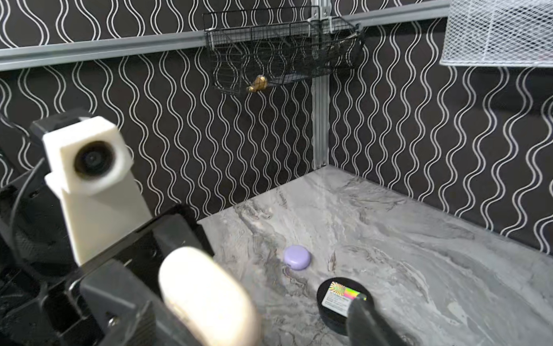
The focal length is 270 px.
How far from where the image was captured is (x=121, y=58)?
0.502 meters

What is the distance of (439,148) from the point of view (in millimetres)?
645

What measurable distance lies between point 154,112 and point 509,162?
727 mm

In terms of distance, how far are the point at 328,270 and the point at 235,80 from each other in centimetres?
46.0

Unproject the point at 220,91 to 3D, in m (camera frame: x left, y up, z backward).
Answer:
(0.144, 0.192, -0.656)

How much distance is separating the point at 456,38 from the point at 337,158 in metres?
0.490

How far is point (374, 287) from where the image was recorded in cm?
46.6

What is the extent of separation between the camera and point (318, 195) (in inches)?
28.62

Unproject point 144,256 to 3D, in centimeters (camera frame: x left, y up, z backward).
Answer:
(8.3, -4.8, -16.2)

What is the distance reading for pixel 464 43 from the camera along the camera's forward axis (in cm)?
42.9

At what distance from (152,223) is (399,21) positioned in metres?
0.645

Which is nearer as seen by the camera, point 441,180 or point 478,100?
point 478,100

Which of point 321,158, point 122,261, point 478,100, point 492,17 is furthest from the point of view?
point 321,158

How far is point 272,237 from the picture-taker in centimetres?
58.6

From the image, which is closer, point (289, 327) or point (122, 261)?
point (122, 261)

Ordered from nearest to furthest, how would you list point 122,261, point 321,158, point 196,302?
point 196,302 → point 122,261 → point 321,158

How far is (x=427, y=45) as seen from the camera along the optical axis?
0.602m

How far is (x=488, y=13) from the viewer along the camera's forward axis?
409mm

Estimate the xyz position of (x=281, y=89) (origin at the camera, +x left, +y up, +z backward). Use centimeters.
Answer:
(-0.9, 22.7, -77.1)

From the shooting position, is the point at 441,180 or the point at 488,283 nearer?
the point at 488,283

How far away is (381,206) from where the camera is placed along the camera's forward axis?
66.9 centimetres

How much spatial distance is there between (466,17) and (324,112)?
18.27 inches

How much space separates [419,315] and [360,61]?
1.874 ft
